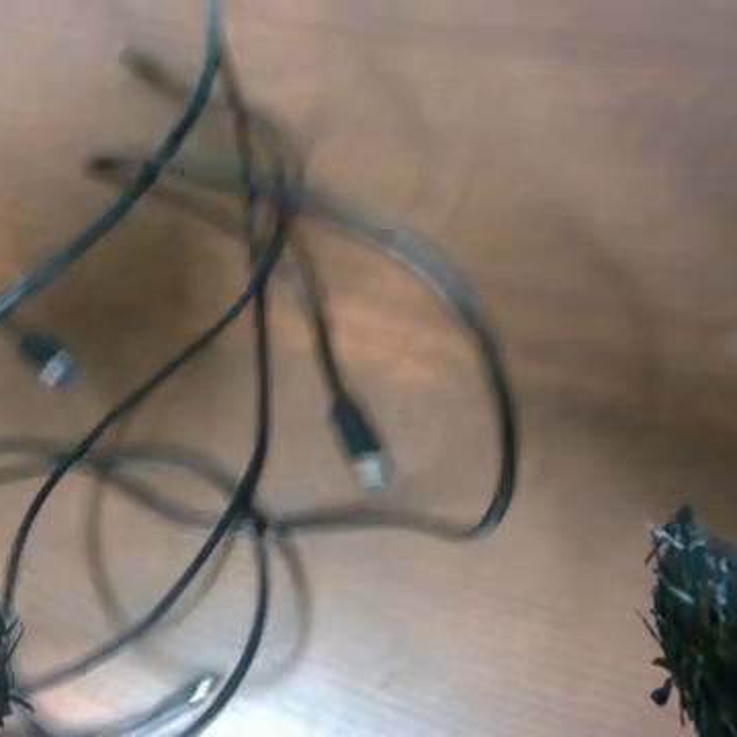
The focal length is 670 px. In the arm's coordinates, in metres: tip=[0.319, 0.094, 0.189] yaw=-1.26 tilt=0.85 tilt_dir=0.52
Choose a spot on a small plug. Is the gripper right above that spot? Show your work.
Small plug: pixel (371, 463)
Where the gripper would land: (421, 634)
Offset right in the image ≈ -0.018 m
Offset up in the image ≈ 0.072 m
Image right, in the arm's axes = (cos(yaw), sin(yaw)) = (cos(-1.26), sin(-1.26)) = (0.306, -0.952)
Image up, in the arm's axes = (-sin(yaw), cos(yaw)) = (0.952, 0.306)
Move = offset right × image right + offset up × image up = -0.018 × (0.306, -0.952) + 0.072 × (0.952, 0.306) = (0.063, 0.039) m
New position = tip + move = (0.319, 0.094) + (0.063, 0.039) = (0.382, 0.133) m
Length of the move = √(0.063² + 0.039²) = 0.074 m
Lined up (within 0.02 m)? 0.074 ≥ 0.02, so no
